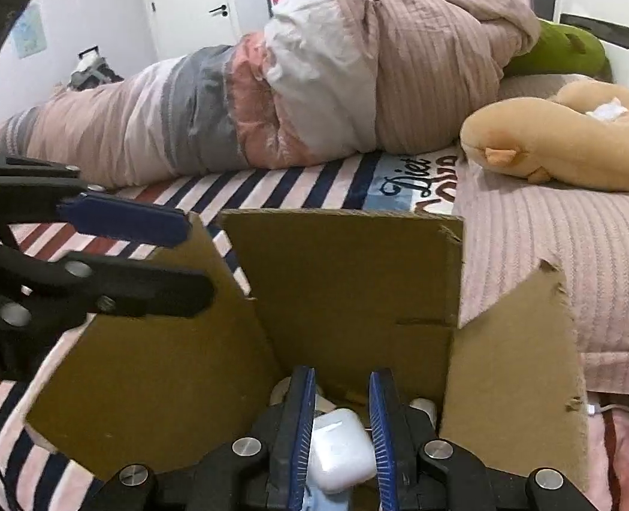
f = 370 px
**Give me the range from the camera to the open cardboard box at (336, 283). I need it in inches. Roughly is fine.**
About 8 in.

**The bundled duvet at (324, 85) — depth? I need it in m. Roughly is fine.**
About 0.51 m.

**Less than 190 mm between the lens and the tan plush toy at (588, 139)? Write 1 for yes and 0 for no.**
0

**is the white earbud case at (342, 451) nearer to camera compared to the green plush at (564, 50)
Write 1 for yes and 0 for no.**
1

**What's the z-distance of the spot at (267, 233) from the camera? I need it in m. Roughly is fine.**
About 0.19 m.

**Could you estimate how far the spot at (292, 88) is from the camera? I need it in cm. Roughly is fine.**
About 53 cm.

